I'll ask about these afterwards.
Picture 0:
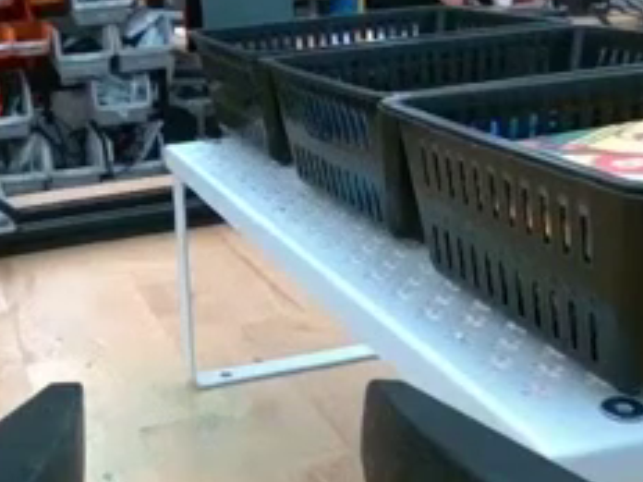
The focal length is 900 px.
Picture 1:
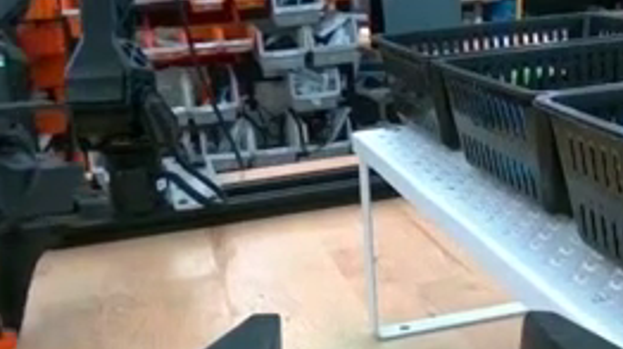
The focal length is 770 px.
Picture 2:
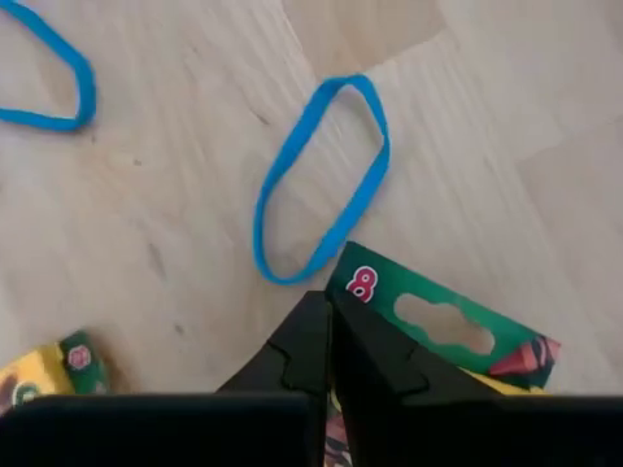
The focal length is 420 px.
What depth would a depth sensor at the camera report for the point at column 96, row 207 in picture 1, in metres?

0.731 m.

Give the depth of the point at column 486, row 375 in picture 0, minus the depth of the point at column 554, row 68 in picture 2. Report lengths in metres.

0.087 m.

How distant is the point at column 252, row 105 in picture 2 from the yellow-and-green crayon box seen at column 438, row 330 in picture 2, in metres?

0.104 m.

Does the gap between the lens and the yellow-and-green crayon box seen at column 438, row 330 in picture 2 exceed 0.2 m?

Nope.

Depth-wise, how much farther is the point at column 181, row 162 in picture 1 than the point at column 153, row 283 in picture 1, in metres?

0.129 m.

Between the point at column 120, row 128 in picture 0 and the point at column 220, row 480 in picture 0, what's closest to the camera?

The point at column 220, row 480 in picture 0.

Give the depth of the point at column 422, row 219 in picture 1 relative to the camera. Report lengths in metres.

0.716 m.

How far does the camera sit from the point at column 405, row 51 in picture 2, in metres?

0.151 m.

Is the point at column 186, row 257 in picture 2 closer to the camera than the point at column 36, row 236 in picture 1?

Yep.

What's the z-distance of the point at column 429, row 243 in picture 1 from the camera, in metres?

0.663 m.

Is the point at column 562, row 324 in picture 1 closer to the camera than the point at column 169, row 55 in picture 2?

Yep.

